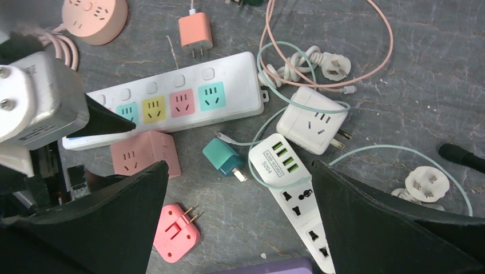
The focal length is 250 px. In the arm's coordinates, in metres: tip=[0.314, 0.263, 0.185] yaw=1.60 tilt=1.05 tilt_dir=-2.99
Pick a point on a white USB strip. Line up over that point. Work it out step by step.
White USB strip: at (289, 182)
Spot straight below the gripper: (267, 170)
Offset right in the image ≈ 0.025 m
Offset up in the image ≈ -0.014 m
Image right, in the arm's axes = (cos(yaw), sin(yaw)) = (cos(1.60), sin(1.60)) = (-0.029, 1.000)
Image up, in the arm's axes = (-sin(yaw), cos(yaw)) = (-1.000, -0.029)
Move = offset right * image right + offset up * image up = 0.025 * (-0.029, 1.000) + (-0.014) * (-1.000, -0.029) = (0.013, 0.025) m
Target = tip + move = (0.314, 0.263) + (0.013, 0.025) = (0.327, 0.288) m
Length of the move = sqrt(0.013^2 + 0.025^2) = 0.028 m
Lined up already (within 0.02 m)? 0.028 >= 0.02, so no
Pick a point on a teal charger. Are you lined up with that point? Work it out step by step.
Teal charger: at (225, 157)
Spot straight below the gripper: (267, 170)
Offset right in the image ≈ -0.049 m
Offset up in the image ≈ 0.016 m
Image right, in the arm's axes = (cos(yaw), sin(yaw)) = (cos(1.60), sin(1.60)) = (-0.029, 1.000)
Image up, in the arm's axes = (-sin(yaw), cos(yaw)) = (-1.000, -0.029)
Move = offset right * image right + offset up * image up = -0.049 * (-0.029, 1.000) + 0.016 * (-1.000, -0.029) = (-0.015, -0.049) m
Target = tip + move = (0.314, 0.263) + (-0.015, -0.049) = (0.299, 0.214) m
Length of the move = sqrt((-0.015)^2 + (-0.049)^2) = 0.051 m
Lined up (within 0.02 m)? 0.051 >= 0.02, so no
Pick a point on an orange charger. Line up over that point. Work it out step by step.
Orange charger: at (195, 31)
Spot straight below the gripper: (267, 170)
Offset right in the image ≈ -0.094 m
Offset up in the image ≈ 0.191 m
Image right, in the arm's axes = (cos(yaw), sin(yaw)) = (cos(1.60), sin(1.60)) = (-0.029, 1.000)
Image up, in the arm's axes = (-sin(yaw), cos(yaw)) = (-1.000, -0.029)
Move = offset right * image right + offset up * image up = -0.094 * (-0.029, 1.000) + 0.191 * (-1.000, -0.029) = (-0.188, -0.100) m
Target = tip + move = (0.314, 0.263) + (-0.188, -0.100) = (0.126, 0.163) m
Length of the move = sqrt((-0.188)^2 + (-0.100)^2) = 0.213 m
Lined up already (within 0.02 m)? 0.213 >= 0.02, so no
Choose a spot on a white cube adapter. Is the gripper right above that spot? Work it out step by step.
White cube adapter: at (314, 120)
Spot straight below the gripper: (267, 170)
Offset right in the image ≈ 0.054 m
Offset up in the image ≈ 0.051 m
Image right, in the arm's axes = (cos(yaw), sin(yaw)) = (cos(1.60), sin(1.60)) = (-0.029, 1.000)
Image up, in the arm's axes = (-sin(yaw), cos(yaw)) = (-1.000, -0.029)
Move = offset right * image right + offset up * image up = 0.054 * (-0.029, 1.000) + 0.051 * (-1.000, -0.029) = (-0.053, 0.053) m
Target = tip + move = (0.314, 0.263) + (-0.053, 0.053) = (0.261, 0.316) m
Length of the move = sqrt((-0.053)^2 + 0.053^2) = 0.075 m
Lined up (within 0.02 m)? 0.075 >= 0.02, so no
